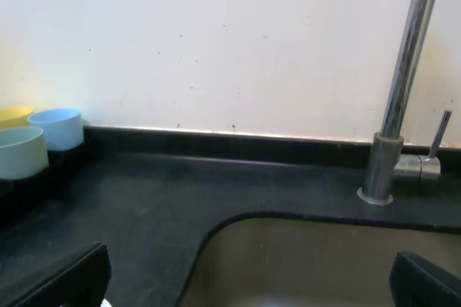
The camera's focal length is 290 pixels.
Distance, please: fingertips to the teal cup seen at (10, 152).
0.406 m.

